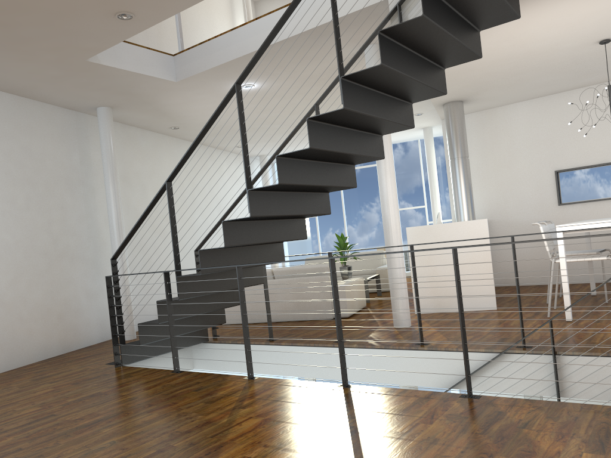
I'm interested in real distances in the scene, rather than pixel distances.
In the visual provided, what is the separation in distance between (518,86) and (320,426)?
4615mm

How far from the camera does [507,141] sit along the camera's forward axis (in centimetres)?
643

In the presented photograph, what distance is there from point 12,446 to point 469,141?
5.89 metres

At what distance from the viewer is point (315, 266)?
17.8 ft

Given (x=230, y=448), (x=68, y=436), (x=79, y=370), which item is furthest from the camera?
(x=79, y=370)

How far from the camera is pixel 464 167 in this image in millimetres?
5916

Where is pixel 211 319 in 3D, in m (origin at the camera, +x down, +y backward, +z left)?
(0.66, -4.57, 0.81)

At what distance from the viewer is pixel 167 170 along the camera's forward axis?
692 cm

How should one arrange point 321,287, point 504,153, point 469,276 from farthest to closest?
point 504,153 > point 321,287 > point 469,276

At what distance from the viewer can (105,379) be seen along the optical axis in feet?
12.1

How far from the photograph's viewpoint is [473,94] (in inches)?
225

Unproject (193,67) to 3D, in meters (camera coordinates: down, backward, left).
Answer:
(-1.58, -4.74, 1.00)

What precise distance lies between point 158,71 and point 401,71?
8.78ft

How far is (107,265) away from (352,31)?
3490mm

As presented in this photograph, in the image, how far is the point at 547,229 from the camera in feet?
14.6

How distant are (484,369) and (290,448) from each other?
178 centimetres

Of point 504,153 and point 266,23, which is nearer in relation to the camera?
point 266,23

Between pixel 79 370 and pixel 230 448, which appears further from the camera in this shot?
pixel 79 370

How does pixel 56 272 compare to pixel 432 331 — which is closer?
pixel 432 331

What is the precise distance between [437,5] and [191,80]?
110 inches

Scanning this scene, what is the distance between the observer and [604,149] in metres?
5.84

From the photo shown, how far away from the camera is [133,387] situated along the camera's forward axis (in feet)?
11.0

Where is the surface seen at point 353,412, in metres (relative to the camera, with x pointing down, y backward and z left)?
(0.78, -2.43, -0.22)
